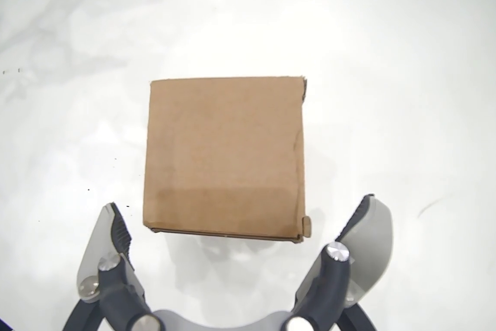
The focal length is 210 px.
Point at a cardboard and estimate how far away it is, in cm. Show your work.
Pixel: (224, 165)
Edge pixels: (227, 78), (227, 236)
Size in the image = 236 - 78 = 158 px
Real size ≈ 7.9 cm
Depth = focal length × real size / size in the image = 210 × 7.9 / 158 = 10.5 cm
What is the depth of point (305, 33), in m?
0.189
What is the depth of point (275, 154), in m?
0.102
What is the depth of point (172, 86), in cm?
10.6
